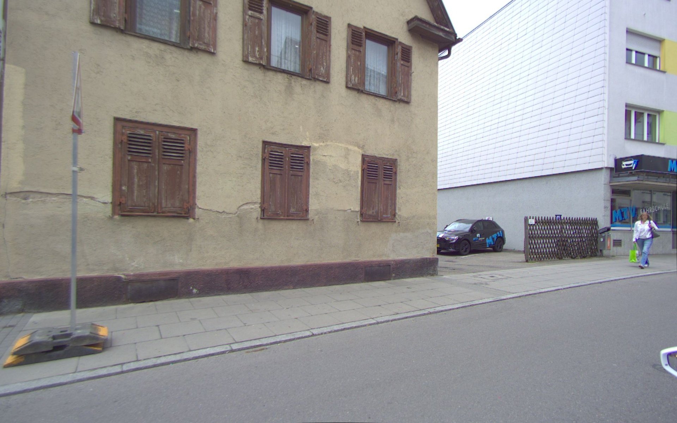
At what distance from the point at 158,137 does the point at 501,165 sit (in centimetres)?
1776

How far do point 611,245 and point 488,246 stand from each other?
5327 mm

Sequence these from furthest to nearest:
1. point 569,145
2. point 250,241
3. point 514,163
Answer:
point 514,163, point 569,145, point 250,241

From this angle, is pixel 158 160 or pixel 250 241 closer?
pixel 158 160

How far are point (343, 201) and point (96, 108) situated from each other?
449 cm

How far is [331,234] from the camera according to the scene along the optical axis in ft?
23.8

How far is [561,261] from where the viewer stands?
1129cm

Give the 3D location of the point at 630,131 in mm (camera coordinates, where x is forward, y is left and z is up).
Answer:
(15571, -13003, 3574)

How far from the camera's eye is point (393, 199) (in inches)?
318

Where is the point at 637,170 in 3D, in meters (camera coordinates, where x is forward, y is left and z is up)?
(13.40, -11.43, 1.61)

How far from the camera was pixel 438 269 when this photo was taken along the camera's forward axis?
388 inches

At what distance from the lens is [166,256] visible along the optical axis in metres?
5.70

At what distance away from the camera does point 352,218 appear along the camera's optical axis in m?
7.54

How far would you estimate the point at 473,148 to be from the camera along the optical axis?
21043 mm

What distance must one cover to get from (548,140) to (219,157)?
1573 centimetres

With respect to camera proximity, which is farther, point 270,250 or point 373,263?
point 373,263

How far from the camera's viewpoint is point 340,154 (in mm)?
7308

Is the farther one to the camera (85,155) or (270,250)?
(270,250)

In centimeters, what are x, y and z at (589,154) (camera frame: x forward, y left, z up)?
(1437, -1026, 236)

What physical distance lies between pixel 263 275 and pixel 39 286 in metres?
3.24

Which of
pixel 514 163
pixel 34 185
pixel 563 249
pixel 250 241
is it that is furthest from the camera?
pixel 514 163

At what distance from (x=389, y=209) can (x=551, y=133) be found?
40.4 ft

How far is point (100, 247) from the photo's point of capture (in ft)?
17.2
